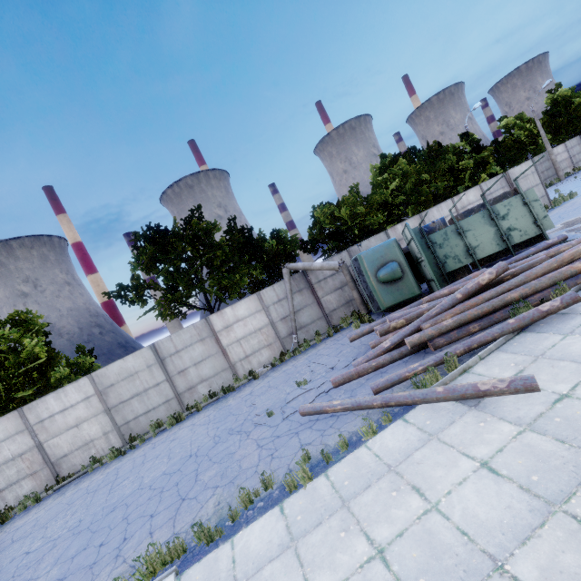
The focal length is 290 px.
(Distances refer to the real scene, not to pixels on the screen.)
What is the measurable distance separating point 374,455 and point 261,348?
1039 cm

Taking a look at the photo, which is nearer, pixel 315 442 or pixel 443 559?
pixel 443 559

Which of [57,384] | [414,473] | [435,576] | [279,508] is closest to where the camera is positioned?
[435,576]

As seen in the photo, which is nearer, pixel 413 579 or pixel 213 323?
pixel 413 579

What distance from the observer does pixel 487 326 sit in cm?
823

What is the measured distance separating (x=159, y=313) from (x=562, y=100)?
182ft

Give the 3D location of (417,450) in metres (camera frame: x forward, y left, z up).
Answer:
(5.23, -2.28, -2.89)

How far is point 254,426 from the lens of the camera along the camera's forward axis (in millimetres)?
9250

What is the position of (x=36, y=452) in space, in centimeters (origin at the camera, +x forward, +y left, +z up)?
(1270, 1110, -709)

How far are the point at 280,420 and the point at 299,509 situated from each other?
3605 mm

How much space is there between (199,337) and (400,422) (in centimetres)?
1118

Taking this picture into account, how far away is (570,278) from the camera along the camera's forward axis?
8.12 meters

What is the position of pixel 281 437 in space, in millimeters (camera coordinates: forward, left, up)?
(7848, 233, -3961)

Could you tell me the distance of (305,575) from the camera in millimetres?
4039

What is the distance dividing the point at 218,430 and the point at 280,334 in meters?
6.43

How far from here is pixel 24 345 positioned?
14555 millimetres

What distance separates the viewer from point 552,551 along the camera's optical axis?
308 centimetres

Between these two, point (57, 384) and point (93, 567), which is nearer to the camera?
point (93, 567)

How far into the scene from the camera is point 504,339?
7184mm

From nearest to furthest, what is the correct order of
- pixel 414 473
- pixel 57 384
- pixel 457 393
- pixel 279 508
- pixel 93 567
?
1. pixel 414 473
2. pixel 279 508
3. pixel 457 393
4. pixel 93 567
5. pixel 57 384

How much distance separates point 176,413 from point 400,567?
42.5 feet

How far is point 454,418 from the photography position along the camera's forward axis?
555 centimetres

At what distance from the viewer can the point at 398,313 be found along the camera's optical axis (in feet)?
32.8
